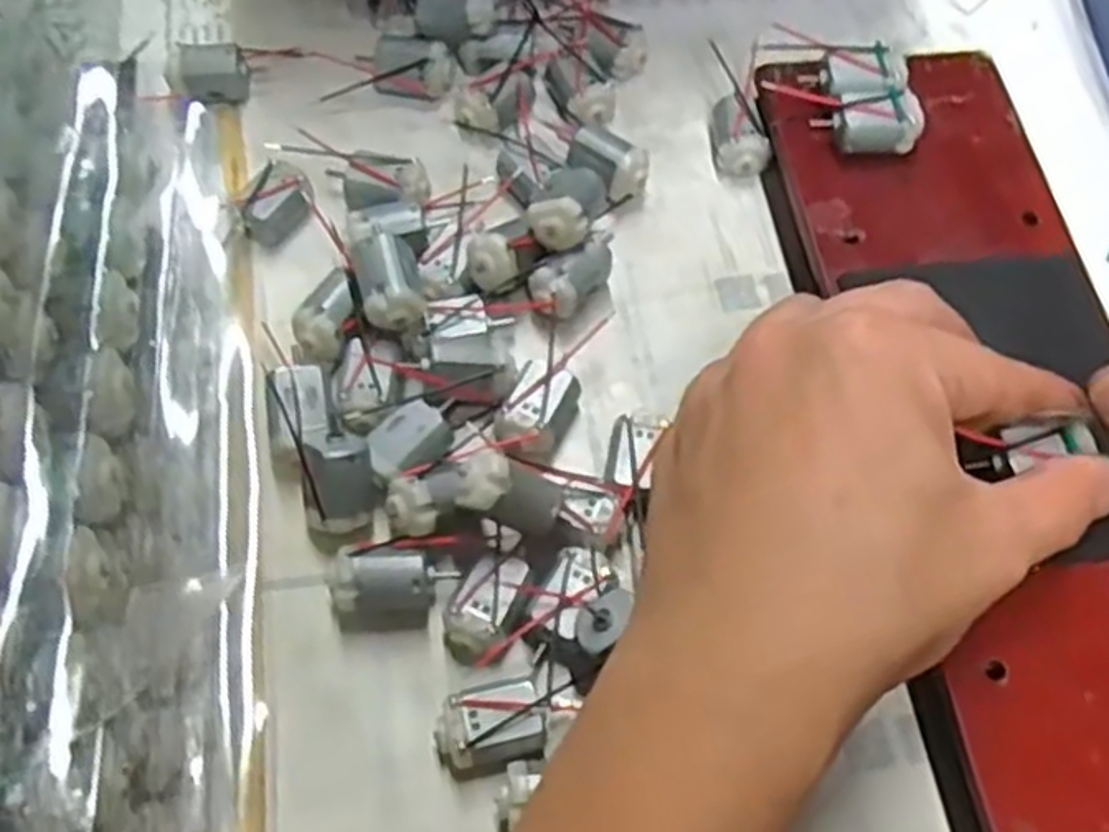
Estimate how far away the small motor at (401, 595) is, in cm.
29.2
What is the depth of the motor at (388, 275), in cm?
32.4
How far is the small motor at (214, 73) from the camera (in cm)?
38.2
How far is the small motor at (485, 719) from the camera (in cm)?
27.8
